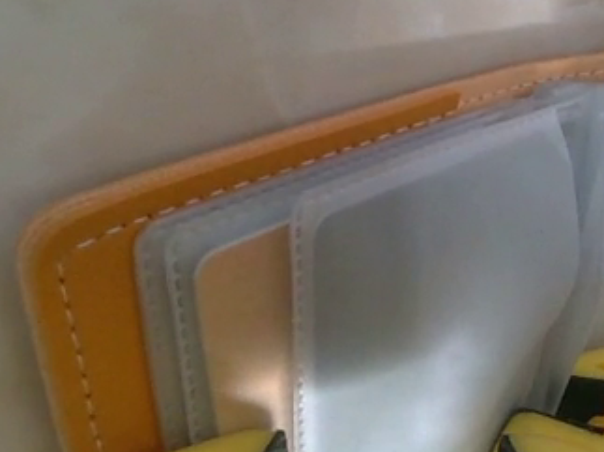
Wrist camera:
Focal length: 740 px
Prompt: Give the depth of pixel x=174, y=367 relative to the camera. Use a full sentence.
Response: Along the camera's viewing axis, pixel x=174, y=367 is 8.2 centimeters out.

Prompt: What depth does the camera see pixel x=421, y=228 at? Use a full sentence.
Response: The camera sees pixel x=421, y=228 at a depth of 9.1 centimeters.

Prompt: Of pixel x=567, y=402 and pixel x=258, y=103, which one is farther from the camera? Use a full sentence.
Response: Ranking pixel x=258, y=103 and pixel x=567, y=402 by depth, the farther comes out as pixel x=567, y=402.

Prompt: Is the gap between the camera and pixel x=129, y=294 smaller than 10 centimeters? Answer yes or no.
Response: Yes

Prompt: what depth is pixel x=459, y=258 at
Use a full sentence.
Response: In this image, the depth of pixel x=459, y=258 is roughly 9.7 centimeters.

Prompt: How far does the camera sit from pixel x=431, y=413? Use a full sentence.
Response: Pixel x=431, y=413 sits 10.8 centimeters from the camera.

